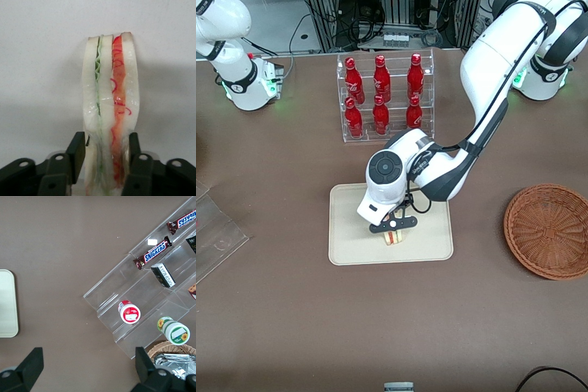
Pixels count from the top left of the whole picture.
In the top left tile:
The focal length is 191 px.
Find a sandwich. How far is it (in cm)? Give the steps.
Location: (109, 107)
Opposite edges: (83, 115), (138, 113)
Size in pixels = sqrt((138 - 83)**2 + (115 - 113)**2) = 55 px
True size ~ 4.7 cm
Depth = focal length * true size / size in pixels = 191 * 4.7 / 55 = 16.3 cm
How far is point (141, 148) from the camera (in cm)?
23.3
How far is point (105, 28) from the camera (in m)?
0.198
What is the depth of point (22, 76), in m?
0.212
